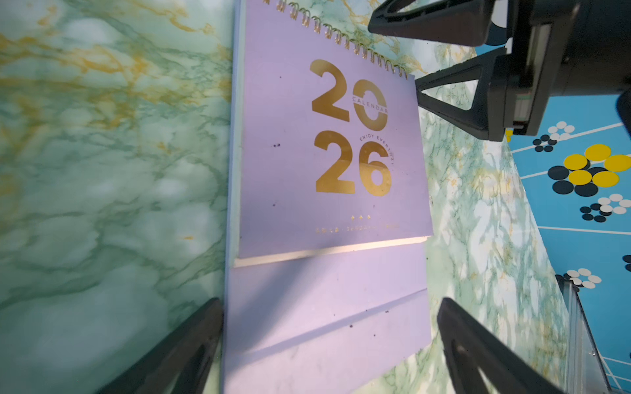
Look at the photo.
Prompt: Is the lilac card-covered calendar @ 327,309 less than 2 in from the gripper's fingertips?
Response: Yes.

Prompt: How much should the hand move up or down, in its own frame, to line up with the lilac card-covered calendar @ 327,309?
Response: 0.8 in down.

